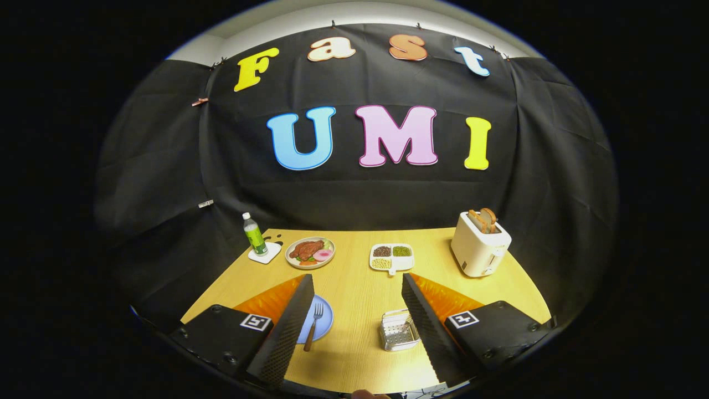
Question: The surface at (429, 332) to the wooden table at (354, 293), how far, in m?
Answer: about 0.453 m

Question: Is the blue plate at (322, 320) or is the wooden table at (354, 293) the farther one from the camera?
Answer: the wooden table

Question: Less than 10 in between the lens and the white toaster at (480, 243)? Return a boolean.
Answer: false

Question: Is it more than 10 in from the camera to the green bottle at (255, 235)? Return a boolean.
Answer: true

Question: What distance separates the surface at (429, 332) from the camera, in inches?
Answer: about 2.8 in

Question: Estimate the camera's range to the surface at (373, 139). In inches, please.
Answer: about 26.7 in

